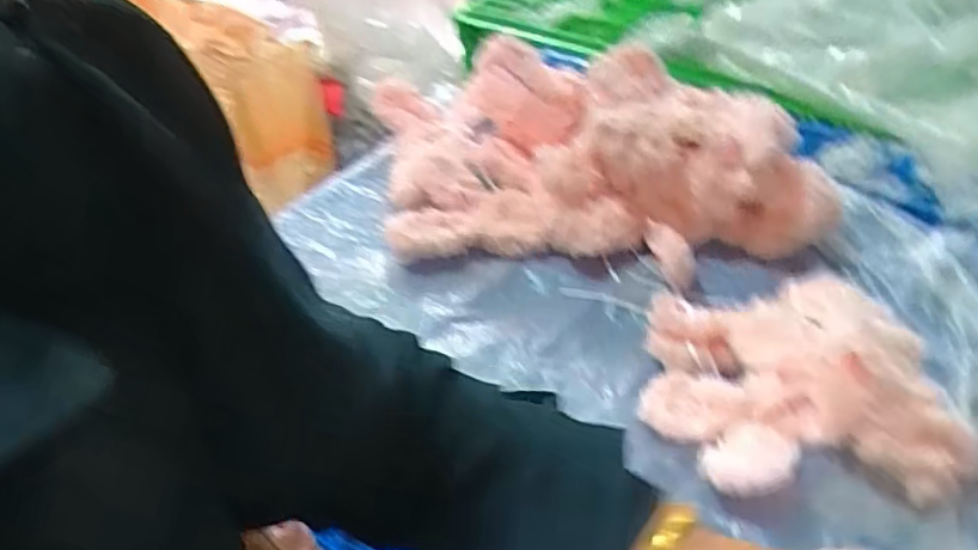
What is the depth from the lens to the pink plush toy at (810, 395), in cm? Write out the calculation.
Edges: (638, 414), (974, 429)
True size across the line of sight ≈ 26.5 cm
Apparent size = √((974 - 638)² + (429 - 414)²) = 336 px
Focal length ≈ 710 px
Depth = focal length × true size / apparent size = 710 × 26.5 / 336 = 56.0 cm
